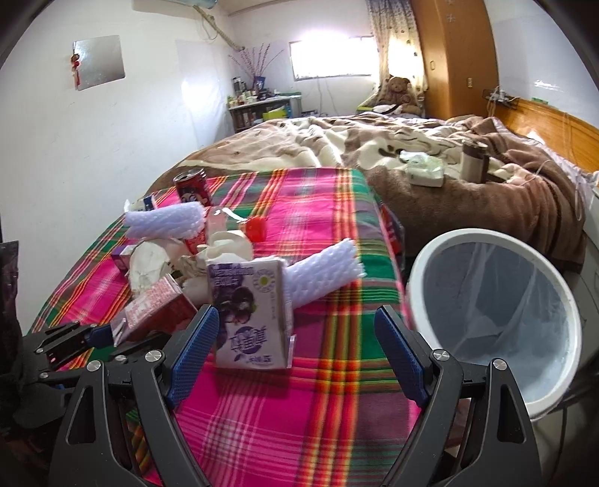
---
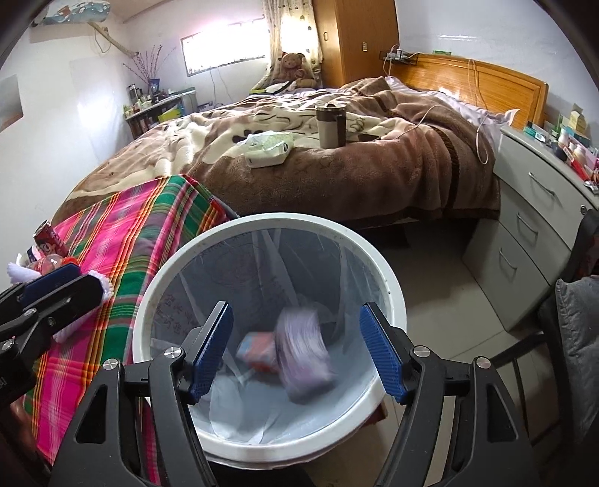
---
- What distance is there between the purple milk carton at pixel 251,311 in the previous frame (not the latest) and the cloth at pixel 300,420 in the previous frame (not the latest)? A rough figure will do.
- From the purple milk carton at pixel 251,311 in the previous frame (not the latest) to the cloth at pixel 300,420 in the previous frame (not the latest) it is 0.08 m.
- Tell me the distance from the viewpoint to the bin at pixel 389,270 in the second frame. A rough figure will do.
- From where the picture was taken, the bin at pixel 389,270 in the second frame is about 0.18 m away.
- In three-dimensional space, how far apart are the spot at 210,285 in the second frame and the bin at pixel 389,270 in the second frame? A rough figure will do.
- The straight-line distance between the spot at 210,285 in the second frame and the bin at pixel 389,270 in the second frame is 0.20 m.
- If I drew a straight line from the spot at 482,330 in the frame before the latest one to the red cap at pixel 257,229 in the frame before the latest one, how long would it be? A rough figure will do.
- Measured point to point, the spot at 482,330 in the frame before the latest one and the red cap at pixel 257,229 in the frame before the latest one are 0.38 m apart.
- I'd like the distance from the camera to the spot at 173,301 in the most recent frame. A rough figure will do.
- Measured from the camera, the spot at 173,301 in the most recent frame is 0.22 m away.
